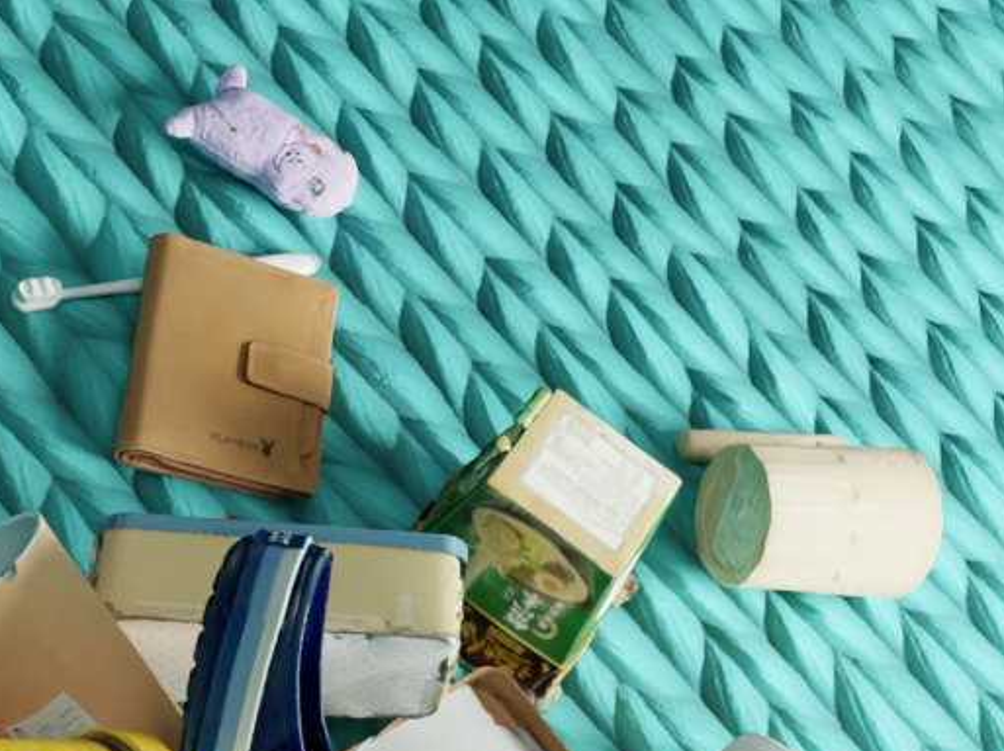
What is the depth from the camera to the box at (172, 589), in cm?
82.1
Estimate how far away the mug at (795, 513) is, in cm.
99.3
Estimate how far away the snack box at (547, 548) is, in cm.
90.0
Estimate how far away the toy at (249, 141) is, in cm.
101.5
